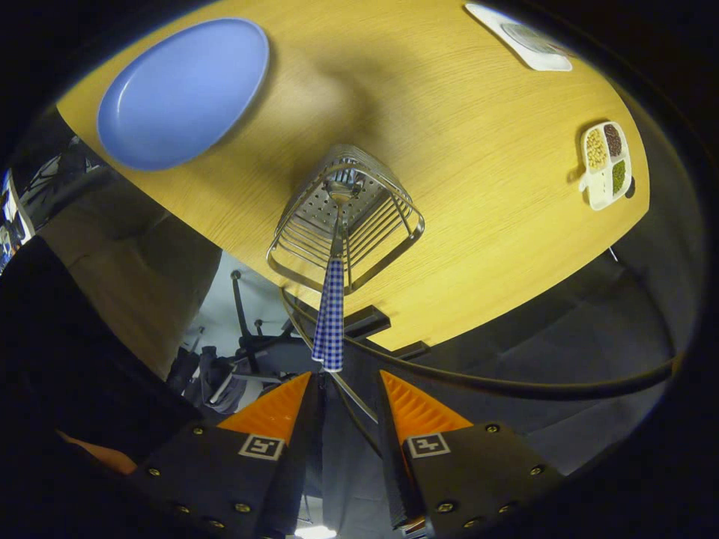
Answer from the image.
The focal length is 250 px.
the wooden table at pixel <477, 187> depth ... 0.223 m
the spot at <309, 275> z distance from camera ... 0.309 m
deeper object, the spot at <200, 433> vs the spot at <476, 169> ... the spot at <476, 169>
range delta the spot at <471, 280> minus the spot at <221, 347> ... -1.229 m
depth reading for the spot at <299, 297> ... 0.343 m
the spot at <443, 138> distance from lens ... 0.186 m
